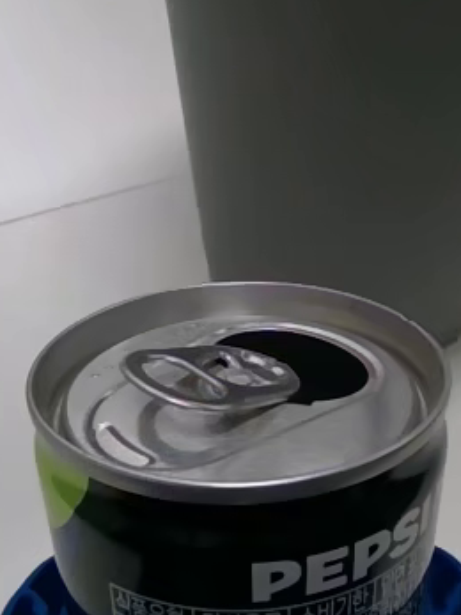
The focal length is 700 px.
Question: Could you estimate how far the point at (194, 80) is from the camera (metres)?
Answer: 0.260 m

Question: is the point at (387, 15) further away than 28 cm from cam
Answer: no

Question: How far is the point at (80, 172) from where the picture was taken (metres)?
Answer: 0.423 m

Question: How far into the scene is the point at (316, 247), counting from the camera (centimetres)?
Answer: 27.5 cm

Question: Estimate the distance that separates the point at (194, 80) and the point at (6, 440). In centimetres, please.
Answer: 17.5 cm

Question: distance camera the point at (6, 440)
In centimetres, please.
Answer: 31.2 cm

